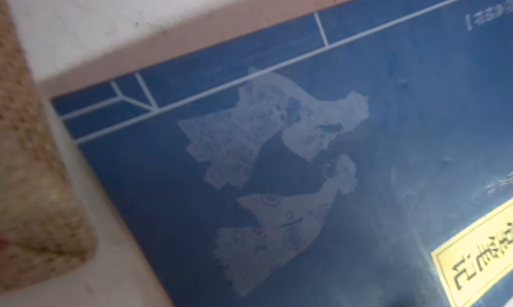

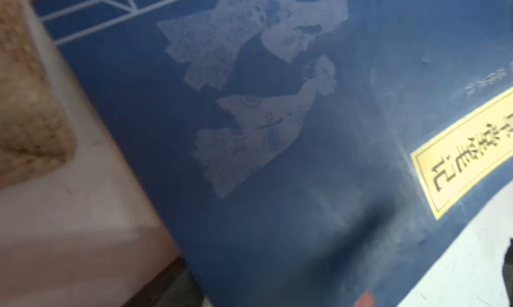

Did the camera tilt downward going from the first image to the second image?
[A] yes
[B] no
A
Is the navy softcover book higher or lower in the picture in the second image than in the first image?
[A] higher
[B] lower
A
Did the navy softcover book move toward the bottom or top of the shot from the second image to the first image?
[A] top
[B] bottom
B
